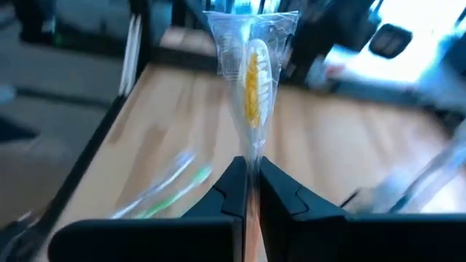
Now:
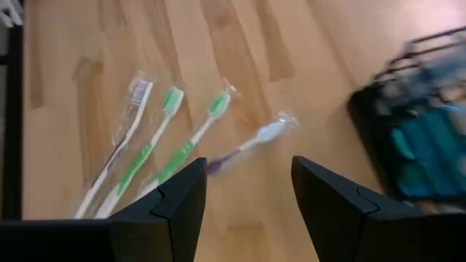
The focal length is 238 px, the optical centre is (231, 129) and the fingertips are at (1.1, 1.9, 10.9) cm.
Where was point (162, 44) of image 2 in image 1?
[208, 135]
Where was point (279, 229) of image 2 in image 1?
out of view
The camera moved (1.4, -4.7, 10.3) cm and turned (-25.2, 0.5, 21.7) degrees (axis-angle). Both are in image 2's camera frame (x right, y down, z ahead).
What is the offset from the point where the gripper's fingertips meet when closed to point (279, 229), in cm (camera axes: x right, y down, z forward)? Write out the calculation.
Match in image 1: out of view, so can't triangulate
Depth ≈ 22.1 cm
Right of the camera = (x - centre x) · depth / focal length = (279 - 231) · 22.1 / 238 = 4.5 cm
Down from the camera = (y - centre y) · depth / focal length = (229 - 129) · 22.1 / 238 = 9.3 cm
Offset = (right, down, depth) - fingertips = (4.5, 9.3, 22.1) - (1.1, 1.9, 10.9) = (3.4, 7.4, 11.2) cm
Between the fingers? no
